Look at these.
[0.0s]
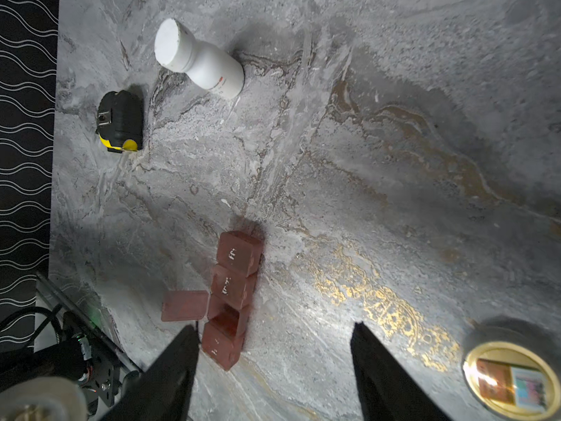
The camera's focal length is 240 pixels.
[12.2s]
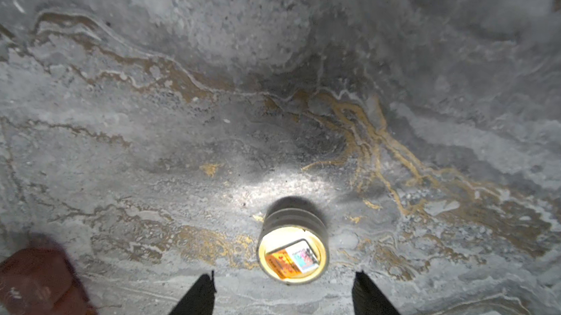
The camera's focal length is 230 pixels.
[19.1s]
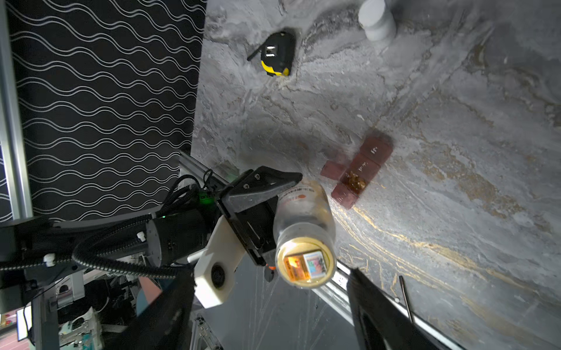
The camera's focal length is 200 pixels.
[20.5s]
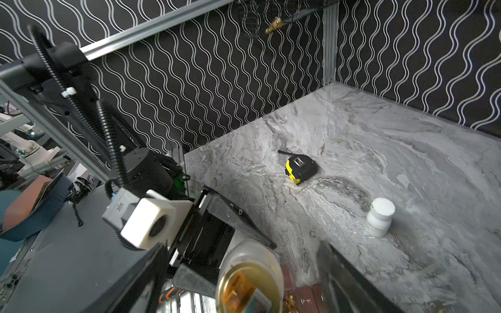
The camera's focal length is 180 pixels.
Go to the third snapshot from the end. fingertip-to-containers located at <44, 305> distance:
17.0cm
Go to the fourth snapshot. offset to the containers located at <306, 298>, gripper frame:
10.4cm to the right / 22.8cm down / 8.6cm forward
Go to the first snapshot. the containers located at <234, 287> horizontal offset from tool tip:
3.4cm to the left
